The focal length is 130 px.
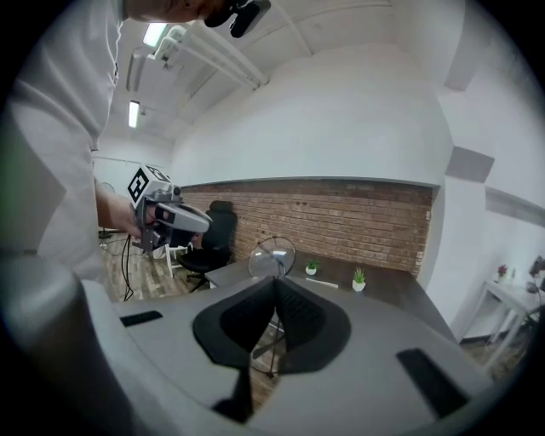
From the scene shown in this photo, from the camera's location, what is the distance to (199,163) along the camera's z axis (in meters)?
2.112

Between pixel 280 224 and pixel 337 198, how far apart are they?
0.602 meters

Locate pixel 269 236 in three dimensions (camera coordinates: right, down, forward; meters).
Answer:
(-0.063, 0.241, 1.385)

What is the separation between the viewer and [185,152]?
8.791 feet

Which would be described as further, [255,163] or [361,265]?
[255,163]

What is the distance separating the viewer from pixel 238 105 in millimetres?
1529

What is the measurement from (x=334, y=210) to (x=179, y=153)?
4161 mm

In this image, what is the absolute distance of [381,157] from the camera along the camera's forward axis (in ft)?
2.278

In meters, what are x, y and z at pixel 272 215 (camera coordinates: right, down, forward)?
(-0.035, 0.009, 1.371)

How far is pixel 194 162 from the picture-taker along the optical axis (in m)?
2.258

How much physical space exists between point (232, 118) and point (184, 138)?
2424 millimetres

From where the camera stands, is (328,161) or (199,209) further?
(199,209)

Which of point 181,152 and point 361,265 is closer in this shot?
point 361,265

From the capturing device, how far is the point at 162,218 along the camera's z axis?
187 mm

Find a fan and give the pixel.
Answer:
(273, 255)

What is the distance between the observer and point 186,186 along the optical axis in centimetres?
254.3

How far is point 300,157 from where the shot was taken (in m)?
1.039

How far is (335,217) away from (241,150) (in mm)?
1303
